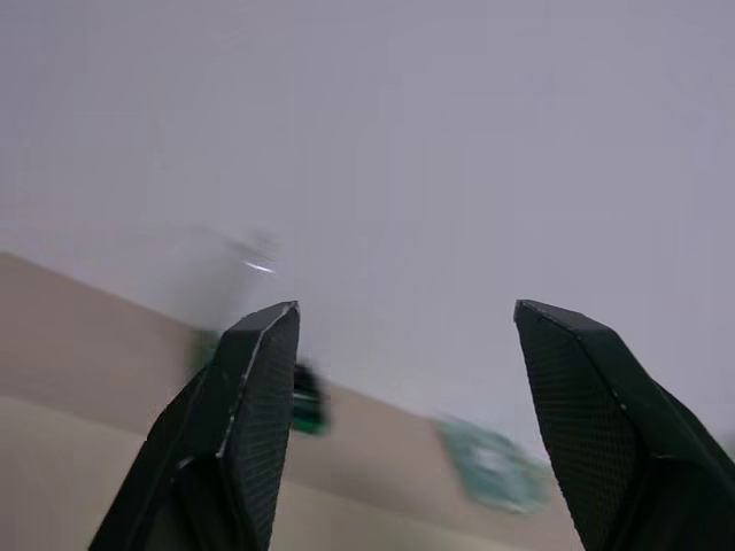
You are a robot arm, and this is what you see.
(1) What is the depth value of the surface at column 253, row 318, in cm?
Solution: 8.8 cm.
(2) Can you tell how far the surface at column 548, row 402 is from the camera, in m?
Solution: 0.087 m.
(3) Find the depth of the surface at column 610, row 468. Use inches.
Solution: 2.5 in.
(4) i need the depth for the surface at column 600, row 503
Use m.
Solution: 0.067 m.
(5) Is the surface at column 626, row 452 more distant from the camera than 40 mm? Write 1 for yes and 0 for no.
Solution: 1
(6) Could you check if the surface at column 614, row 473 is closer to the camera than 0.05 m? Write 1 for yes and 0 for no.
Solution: 0
